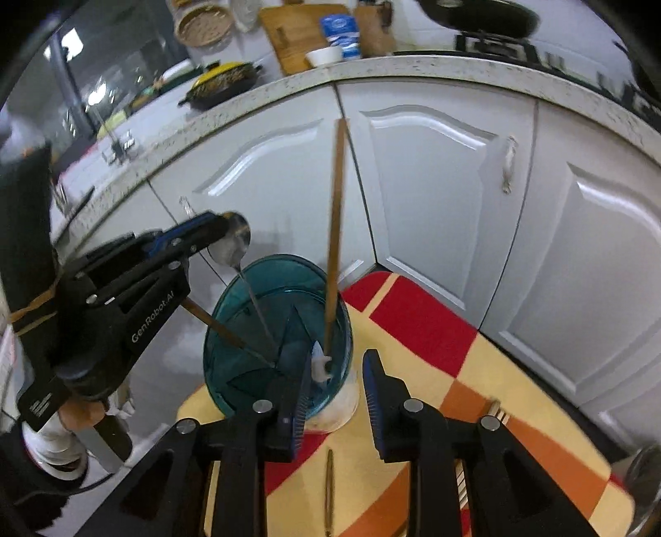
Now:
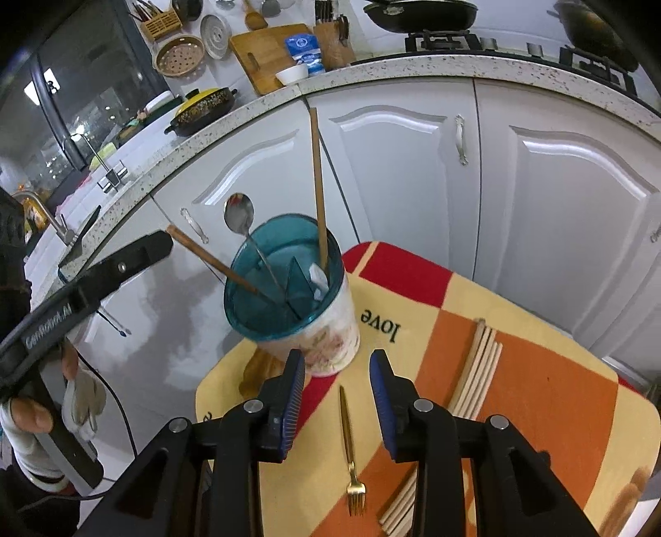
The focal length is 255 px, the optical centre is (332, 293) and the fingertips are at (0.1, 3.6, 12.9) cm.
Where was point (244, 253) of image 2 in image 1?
[229, 294]
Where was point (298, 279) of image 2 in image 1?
[297, 329]
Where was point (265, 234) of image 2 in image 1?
[258, 275]
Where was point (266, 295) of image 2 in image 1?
[252, 349]
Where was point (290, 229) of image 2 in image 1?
[289, 272]
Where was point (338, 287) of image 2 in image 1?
[343, 371]
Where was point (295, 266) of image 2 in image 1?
[294, 315]
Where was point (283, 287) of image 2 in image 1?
[276, 336]
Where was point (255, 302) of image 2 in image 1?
[240, 355]
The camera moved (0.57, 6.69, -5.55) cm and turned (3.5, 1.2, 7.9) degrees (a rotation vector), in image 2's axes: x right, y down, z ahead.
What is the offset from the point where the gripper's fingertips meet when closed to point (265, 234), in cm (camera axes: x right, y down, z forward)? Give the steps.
In image 1: (258, 275)
Lens distortion: small
Corrected for the turn = (258, 275) rotated by (-3.5, -1.2, -7.9) degrees = (252, 301)
Disparity in y = 301 - 234 = 67 px
Pixels from centre = 301 - 293 = 8 px
Depth = (focal length * move down - pixels from centre * move ahead) / disparity = (255 * 6.69 - 8 * (-5.55)) / 67 = (1705.95 - (-44.4)) / 67 = 1750.35 / 67 = 26.1 cm
Right of the camera: about -7.3 cm
Down from the camera: about -6.3 cm
Offset = (right, down, depth) - fingertips = (-7.3, -6.3, 26.1) - (0.1, 3.6, 12.9) = (-7.4, -9.9, 13.2) cm
Between the fingers? no
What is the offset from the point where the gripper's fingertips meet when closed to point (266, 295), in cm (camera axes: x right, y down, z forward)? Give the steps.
In image 1: (252, 349)
Lens distortion: small
Corrected for the turn = (252, 349) rotated by (-3.5, -1.2, -7.9) degrees = (254, 377)
Disparity in y = 377 - 295 = 82 px
Pixels from centre = 377 - 293 = 84 px
Depth = (focal length * move down - pixels from centre * move ahead) / disparity = (255 * 6.69 - 84 * (-5.55)) / 82 = (1705.95 - (-466.2)) / 82 = 2172.15 / 82 = 26.5 cm
Right of the camera: about -7.1 cm
Down from the camera: about 0.3 cm
Offset = (right, down, depth) - fingertips = (-7.1, 0.3, 26.5) - (0.1, 3.6, 12.9) = (-7.2, -3.3, 13.6) cm
Between the fingers? no
